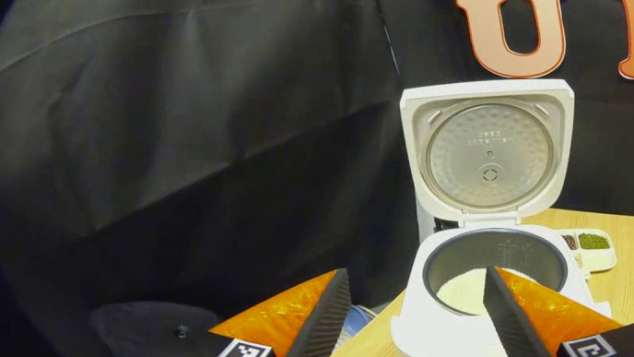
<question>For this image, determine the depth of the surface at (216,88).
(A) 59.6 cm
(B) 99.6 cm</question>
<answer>A</answer>
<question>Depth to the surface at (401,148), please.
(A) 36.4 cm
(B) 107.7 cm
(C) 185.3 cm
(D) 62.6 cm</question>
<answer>B</answer>
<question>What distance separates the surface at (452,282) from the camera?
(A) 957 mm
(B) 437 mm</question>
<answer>B</answer>
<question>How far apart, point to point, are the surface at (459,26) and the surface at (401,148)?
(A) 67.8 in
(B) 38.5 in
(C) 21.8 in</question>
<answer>C</answer>
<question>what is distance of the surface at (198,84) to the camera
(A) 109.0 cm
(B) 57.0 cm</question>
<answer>B</answer>
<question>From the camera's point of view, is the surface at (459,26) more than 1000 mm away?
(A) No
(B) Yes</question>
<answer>A</answer>
